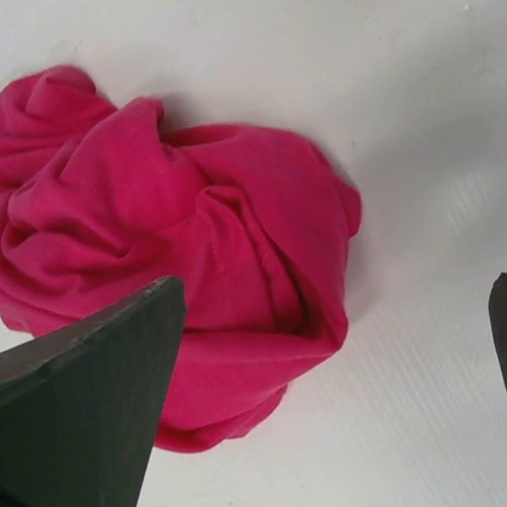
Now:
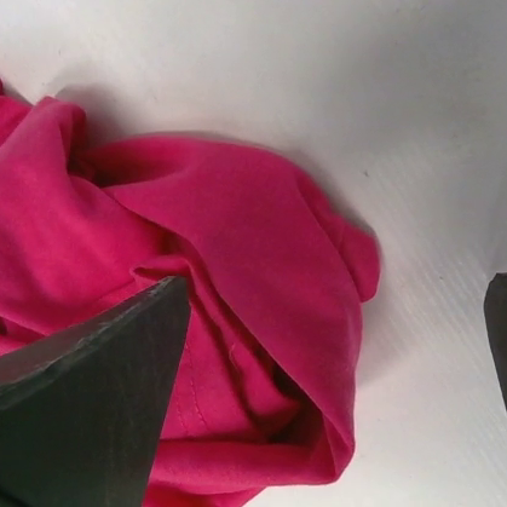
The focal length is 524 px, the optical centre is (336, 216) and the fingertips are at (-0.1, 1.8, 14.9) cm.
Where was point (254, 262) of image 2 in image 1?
[284, 192]
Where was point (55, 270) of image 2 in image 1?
[132, 201]
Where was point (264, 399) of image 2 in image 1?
[284, 297]
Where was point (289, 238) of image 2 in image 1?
[305, 182]
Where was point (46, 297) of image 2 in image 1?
[122, 220]
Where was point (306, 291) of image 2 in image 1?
[317, 214]
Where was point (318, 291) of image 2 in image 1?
[326, 215]
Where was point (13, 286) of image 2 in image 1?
[103, 207]
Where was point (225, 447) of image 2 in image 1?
[252, 335]
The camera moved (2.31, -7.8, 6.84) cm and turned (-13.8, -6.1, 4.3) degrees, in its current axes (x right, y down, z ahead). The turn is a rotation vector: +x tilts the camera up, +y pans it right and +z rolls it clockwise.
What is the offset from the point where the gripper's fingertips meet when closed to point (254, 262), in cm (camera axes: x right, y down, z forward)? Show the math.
Same point in image 1: (284, 192)
Lens distortion: small
With the camera's turn undone = (284, 192) rotated by (13.8, 6.1, -4.3) degrees = (333, 64)
Shift in y = 64 − 262 = -198 px
Pixels from centre = 64 − 216 = -152 px
Depth = (focal length × move down − pixels from centre × move ahead) ÷ shift = (524 × (-7.8) − (-152) × 6.84) ÷ (-198) = (-4087.2 − (-1039.68)) ÷ (-198) = -3047.52 ÷ (-198) = 15.4 cm
Right of the camera = (x − centre x) × depth ÷ focal length = (254 − 336) × 15.4 ÷ 524 = -2.4 cm
Down from the camera = (y − centre y) × depth ÷ focal length = (262 − 216) × 15.4 ÷ 524 = 1.4 cm
From the fingertips = (right, down, depth) − fingertips = (-2.4, 1.4, 15.4) − (-0.1, 1.8, 14.9) = (-2.3, -0.4, 0.5) cm
Between the fingers? maybe
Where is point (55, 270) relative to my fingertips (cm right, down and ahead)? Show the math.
Same point in image 1: (132, 201)
Lens distortion: small
With the camera's turn undone = (132, 201) rotated by (13.8, 6.1, -4.3) degrees = (183, 88)
Shift in y = 88 − 270 = -182 px
Pixels from centre = 88 − 216 = -128 px
Depth = (focal length × move down − pixels from centre × move ahead) ÷ shift = (524 × (-7.8) − (-128) × 6.84) ÷ (-182) = (-4087.2 − (-875.52)) ÷ (-182) = -3211.68 ÷ (-182) = 17.6 cm
Right of the camera = (x − centre x) × depth ÷ focal length = (55 − 336) × 17.6 ÷ 524 = -9.4 cm
Down from the camera = (y − centre y) × depth ÷ focal length = (270 − 216) × 17.6 ÷ 524 = 1.8 cm
From the fingertips = (right, down, depth) − fingertips = (-9.4, 1.8, 17.6) − (-0.1, 1.8, 14.9) = (-9.3, 0.0, 2.7) cm
Between the fingers? no
